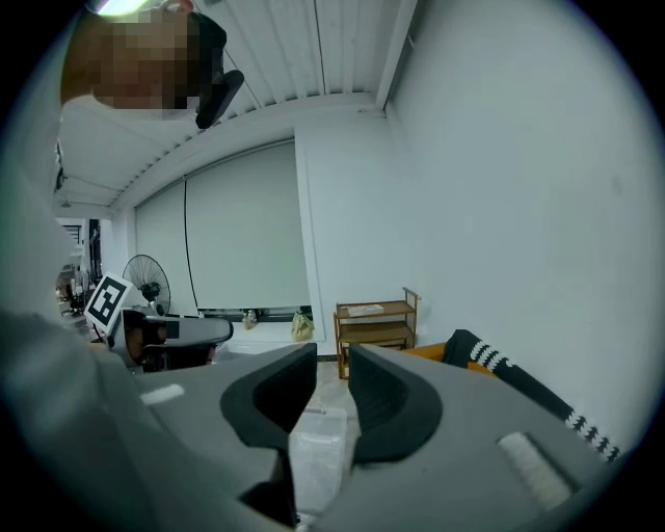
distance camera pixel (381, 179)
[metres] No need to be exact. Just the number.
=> 1.4
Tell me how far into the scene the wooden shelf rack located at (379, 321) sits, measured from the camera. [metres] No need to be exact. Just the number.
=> 1.5
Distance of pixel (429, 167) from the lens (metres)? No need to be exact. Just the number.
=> 1.0
